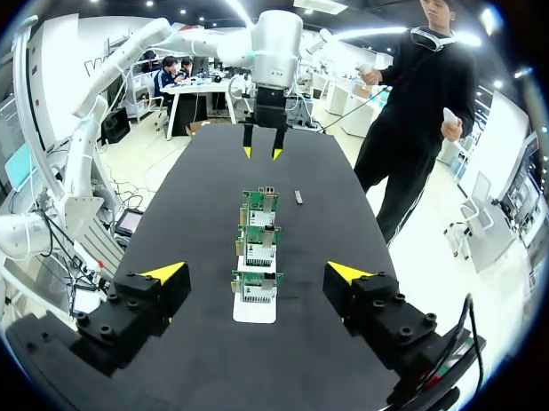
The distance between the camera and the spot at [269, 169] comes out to 2.1 ft.
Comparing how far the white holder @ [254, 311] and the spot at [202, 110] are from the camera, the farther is the spot at [202, 110].
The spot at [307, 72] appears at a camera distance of 15.6 ft.
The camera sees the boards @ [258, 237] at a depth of 0.9 ft.
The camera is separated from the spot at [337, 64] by 14.7 ft.
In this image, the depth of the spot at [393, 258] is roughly 4.3 ft.
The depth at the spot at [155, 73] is 8.1 ft.
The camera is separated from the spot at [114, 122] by 6.3 ft.
